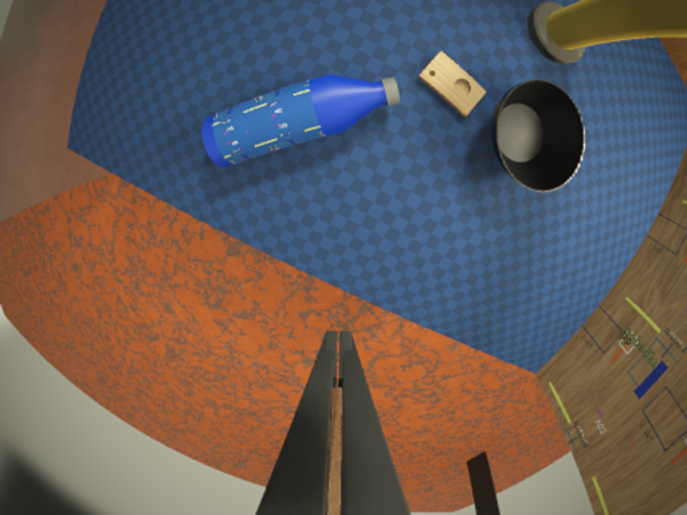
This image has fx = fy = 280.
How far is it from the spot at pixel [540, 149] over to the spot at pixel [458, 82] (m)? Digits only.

0.140

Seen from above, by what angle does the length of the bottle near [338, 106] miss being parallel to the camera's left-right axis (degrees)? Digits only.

14

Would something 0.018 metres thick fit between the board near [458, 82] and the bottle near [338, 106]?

yes

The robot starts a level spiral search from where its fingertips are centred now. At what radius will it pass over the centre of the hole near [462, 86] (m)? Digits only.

0.196

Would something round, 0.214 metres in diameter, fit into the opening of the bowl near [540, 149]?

no

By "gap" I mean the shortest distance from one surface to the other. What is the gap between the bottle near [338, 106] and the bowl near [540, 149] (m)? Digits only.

0.102

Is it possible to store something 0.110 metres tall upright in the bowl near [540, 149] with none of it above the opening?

no

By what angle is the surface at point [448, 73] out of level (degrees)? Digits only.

1

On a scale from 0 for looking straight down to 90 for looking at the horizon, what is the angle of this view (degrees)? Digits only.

27

